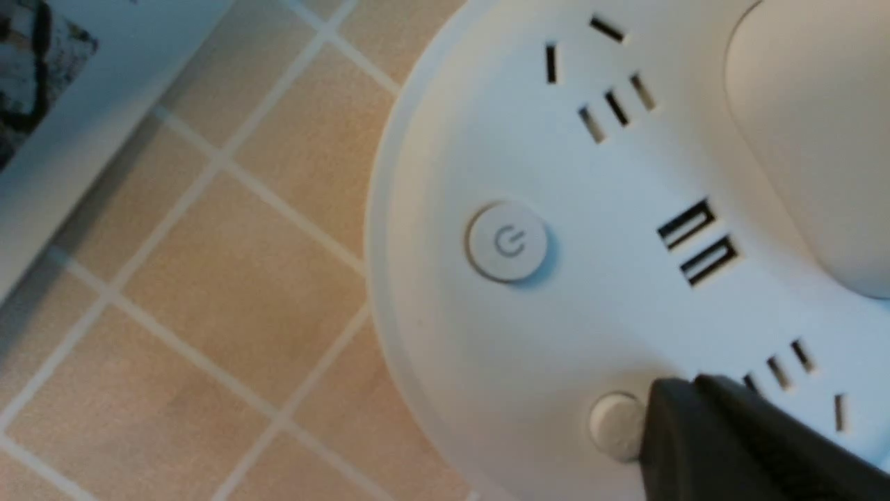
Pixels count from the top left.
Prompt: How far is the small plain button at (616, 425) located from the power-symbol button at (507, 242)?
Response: Approximately 3.9 centimetres.

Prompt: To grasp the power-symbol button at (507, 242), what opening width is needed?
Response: Approximately 1.5 centimetres.

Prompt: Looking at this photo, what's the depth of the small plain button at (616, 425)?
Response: Approximately 11.6 centimetres.

